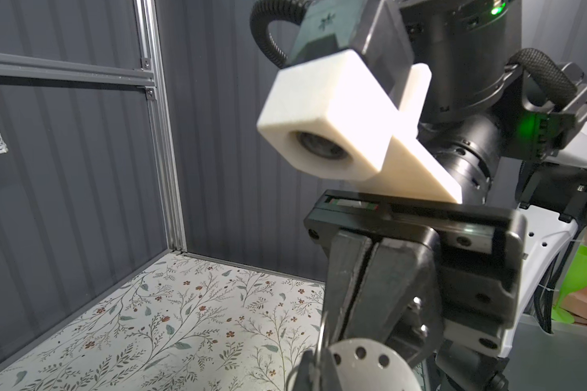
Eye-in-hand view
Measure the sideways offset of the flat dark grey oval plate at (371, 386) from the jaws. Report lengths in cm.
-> Right: 2.0 centimetres
